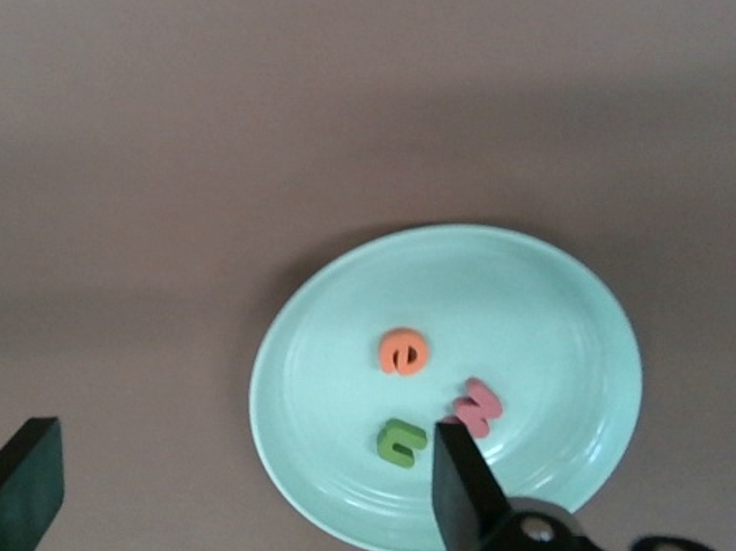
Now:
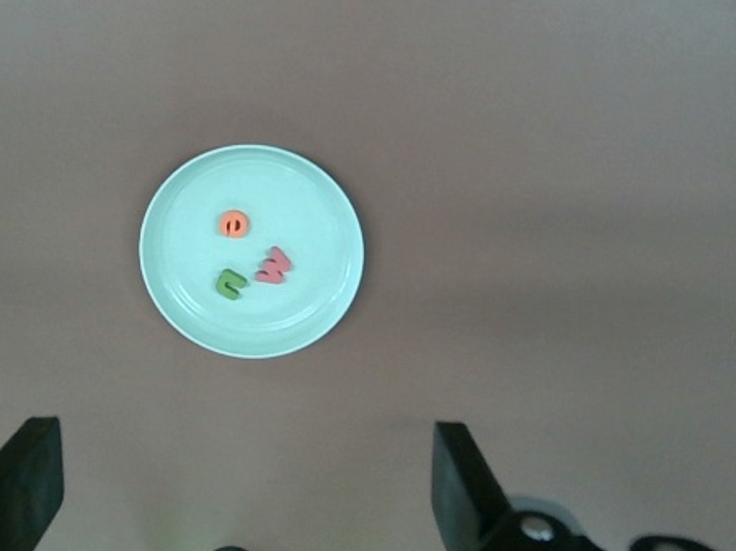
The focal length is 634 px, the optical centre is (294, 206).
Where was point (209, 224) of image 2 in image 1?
[360, 353]
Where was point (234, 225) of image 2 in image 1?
[405, 355]
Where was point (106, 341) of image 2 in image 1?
[202, 540]
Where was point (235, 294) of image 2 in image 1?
[410, 458]
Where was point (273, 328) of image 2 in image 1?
hidden
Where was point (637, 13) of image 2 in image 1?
out of view
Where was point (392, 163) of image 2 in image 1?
[674, 223]
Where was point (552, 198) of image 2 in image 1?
out of view
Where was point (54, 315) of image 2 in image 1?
[115, 510]
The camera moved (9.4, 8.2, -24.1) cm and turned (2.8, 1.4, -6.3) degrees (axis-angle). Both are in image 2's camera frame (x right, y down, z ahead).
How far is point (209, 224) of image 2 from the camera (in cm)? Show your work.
In image 1: (360, 353)
Lens distortion: small
Without the rotation = (360, 353) rotated by (-2.8, -1.4, 6.3) degrees = (327, 391)
Parallax in y = 391 - 224 = 167 px
Pixels from centre = 391 - 206 = 185 px
Depth = (focal length · move down - pixels from centre · move ahead) / parallax = (634 · 8.2 - 185 · (-24.1)) / 167 = (5198.8 - (-4458.5)) / 167 = 9657.3 / 167 = 57.8 cm
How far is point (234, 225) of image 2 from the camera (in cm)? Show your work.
In image 1: (405, 355)
Lens distortion: small
Without the rotation = (405, 355) rotated by (-2.8, -1.4, 6.3) degrees = (372, 398)
Parallax in y = 398 - 225 = 173 px
Pixels from centre = 398 - 206 = 192 px
Depth = (focal length · move down - pixels from centre · move ahead) / parallax = (634 · 8.2 - 192 · (-24.1)) / 173 = (5198.8 - (-4627.2)) / 173 = 9826 / 173 = 56.8 cm
